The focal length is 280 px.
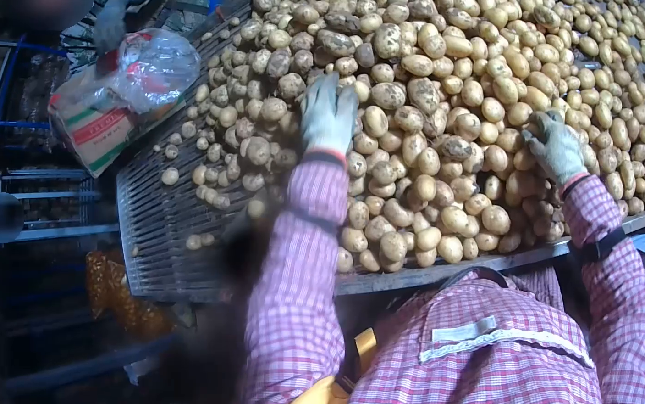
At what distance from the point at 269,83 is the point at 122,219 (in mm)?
949

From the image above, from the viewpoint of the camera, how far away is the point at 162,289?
37.60 inches

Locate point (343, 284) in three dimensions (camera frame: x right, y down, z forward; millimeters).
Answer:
(45, 177, 587)

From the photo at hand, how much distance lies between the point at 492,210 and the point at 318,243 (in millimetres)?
332

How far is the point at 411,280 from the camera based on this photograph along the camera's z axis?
52.4cm

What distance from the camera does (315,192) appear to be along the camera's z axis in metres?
0.385

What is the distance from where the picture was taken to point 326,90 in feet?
1.393

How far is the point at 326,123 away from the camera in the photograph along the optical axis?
1.342 ft

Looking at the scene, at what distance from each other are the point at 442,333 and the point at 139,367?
7.901ft

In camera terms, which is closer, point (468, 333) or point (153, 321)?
point (468, 333)

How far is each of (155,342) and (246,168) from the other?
1942 mm

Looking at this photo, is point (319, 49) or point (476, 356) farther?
point (319, 49)

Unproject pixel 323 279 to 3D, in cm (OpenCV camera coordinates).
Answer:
(0.1, 10.3, 36.3)

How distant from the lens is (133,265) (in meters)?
1.036

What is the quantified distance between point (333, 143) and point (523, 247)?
1.330ft

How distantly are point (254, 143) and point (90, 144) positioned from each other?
0.499m

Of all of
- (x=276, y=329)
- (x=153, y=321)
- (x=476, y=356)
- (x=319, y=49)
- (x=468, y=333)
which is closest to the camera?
(x=476, y=356)

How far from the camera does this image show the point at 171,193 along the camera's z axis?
92.1 cm

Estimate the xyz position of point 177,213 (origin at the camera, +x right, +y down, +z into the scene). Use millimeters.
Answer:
(-507, 35, 897)

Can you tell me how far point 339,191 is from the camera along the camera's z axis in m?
0.398

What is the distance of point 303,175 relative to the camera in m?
0.397

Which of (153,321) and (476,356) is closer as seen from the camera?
(476,356)

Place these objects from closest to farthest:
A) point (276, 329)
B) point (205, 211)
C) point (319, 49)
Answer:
point (276, 329) < point (319, 49) < point (205, 211)
